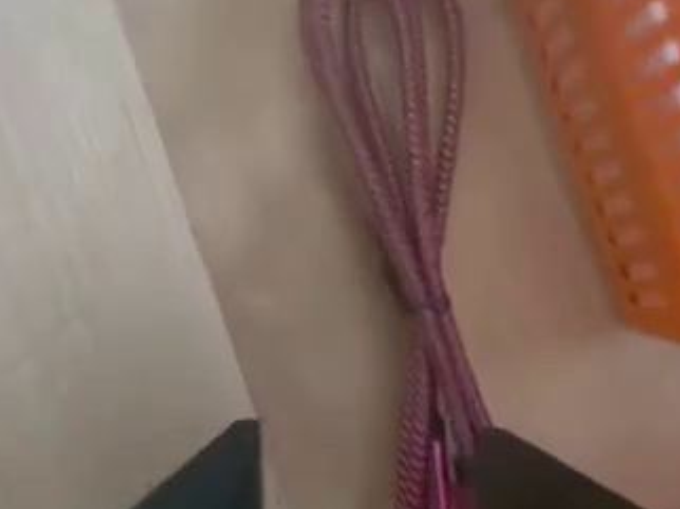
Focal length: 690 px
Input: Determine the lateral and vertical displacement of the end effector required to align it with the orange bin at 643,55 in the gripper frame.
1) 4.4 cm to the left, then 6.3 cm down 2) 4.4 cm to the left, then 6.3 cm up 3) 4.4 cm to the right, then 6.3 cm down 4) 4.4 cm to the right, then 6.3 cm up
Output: 4
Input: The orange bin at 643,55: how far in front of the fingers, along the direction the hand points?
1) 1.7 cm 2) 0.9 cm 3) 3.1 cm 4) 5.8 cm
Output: 3
